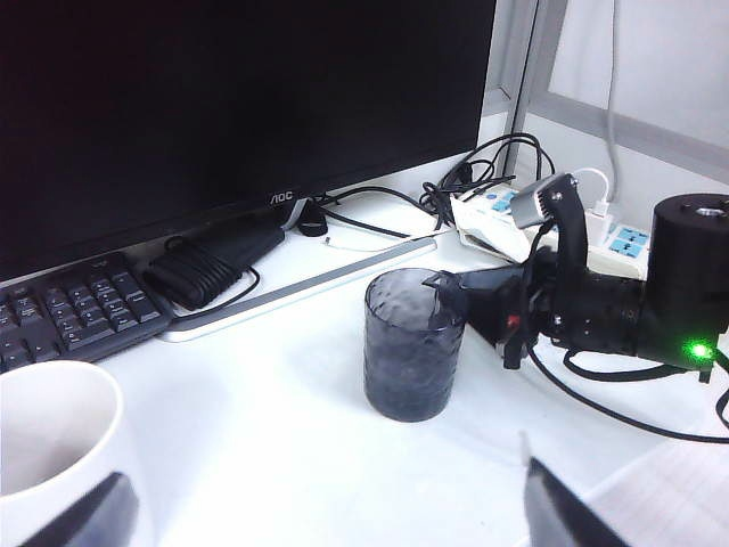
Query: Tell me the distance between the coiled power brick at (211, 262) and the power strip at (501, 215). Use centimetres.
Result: 40.6 cm.
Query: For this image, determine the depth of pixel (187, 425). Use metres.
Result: 0.398 m.
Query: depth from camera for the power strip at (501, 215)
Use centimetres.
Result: 72.7 cm.
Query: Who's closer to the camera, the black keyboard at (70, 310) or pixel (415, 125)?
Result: The black keyboard at (70, 310).
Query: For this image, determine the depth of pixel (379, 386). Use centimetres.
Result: 39.4 cm.
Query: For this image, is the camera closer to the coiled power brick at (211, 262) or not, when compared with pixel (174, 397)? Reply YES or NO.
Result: NO.
